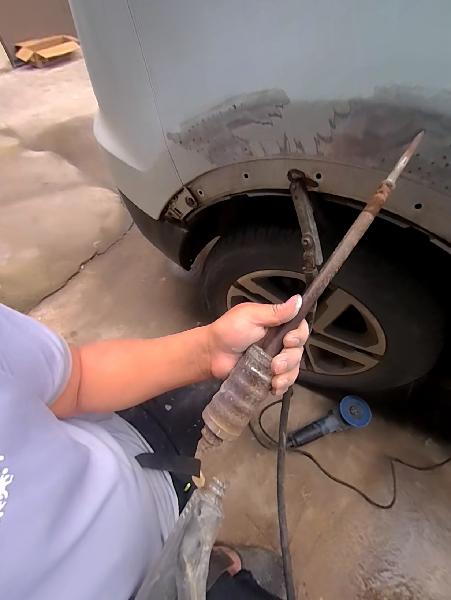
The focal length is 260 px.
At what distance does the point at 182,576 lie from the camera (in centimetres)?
22.0

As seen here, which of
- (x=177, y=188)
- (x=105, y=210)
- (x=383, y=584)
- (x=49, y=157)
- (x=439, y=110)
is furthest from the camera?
(x=49, y=157)

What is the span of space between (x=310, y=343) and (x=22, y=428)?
2.528 feet

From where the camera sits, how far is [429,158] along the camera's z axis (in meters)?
0.30

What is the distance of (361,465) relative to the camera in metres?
0.93

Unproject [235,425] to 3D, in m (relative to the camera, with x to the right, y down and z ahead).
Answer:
(0.011, 0.137, 0.278)

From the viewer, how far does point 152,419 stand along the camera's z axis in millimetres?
496

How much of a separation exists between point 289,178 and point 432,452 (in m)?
1.15

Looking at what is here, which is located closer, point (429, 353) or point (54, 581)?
point (54, 581)

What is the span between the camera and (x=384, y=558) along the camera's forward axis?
31.63 inches

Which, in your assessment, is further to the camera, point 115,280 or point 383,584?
point 115,280

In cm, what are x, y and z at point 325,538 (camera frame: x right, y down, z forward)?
(32.5, 77.2, 82.6)

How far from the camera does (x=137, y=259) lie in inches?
56.88

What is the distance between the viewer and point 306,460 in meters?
0.92

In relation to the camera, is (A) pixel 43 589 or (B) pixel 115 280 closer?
(A) pixel 43 589

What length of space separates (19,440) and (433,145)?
503 mm

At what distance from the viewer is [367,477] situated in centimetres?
90.6

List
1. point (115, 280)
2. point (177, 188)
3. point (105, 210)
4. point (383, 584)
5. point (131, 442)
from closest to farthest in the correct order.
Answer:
1. point (131, 442)
2. point (177, 188)
3. point (383, 584)
4. point (115, 280)
5. point (105, 210)

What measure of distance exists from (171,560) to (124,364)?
0.682 ft

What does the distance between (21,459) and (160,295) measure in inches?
44.74

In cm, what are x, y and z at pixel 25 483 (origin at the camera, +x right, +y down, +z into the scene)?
(-15.2, 13.9, 19.4)

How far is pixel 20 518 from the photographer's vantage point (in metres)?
0.18

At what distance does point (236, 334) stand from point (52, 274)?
1.42 metres
